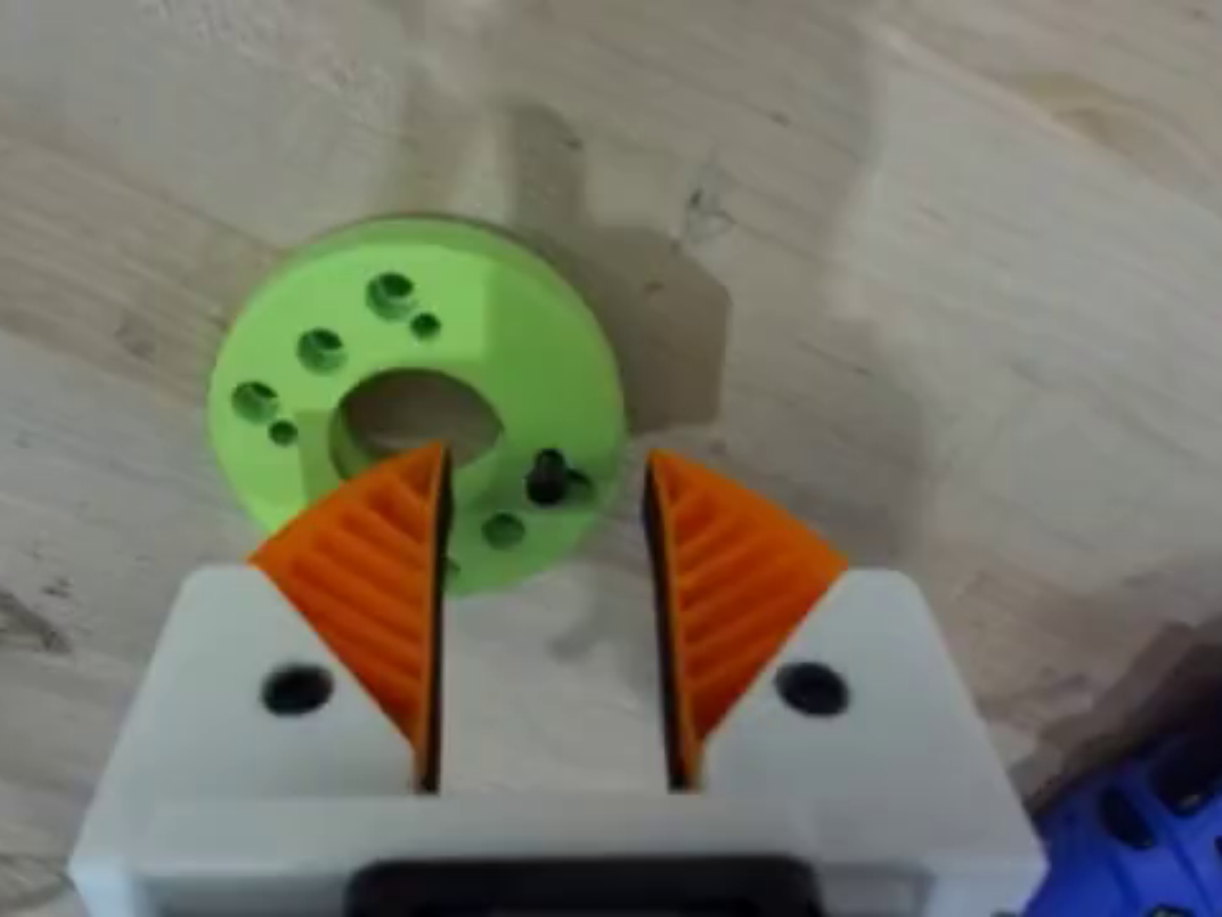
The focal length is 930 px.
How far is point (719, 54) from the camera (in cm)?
17.5
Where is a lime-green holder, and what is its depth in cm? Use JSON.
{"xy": [525, 357], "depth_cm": 18.7}
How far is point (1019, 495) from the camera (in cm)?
22.9
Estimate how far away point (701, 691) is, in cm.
12.1
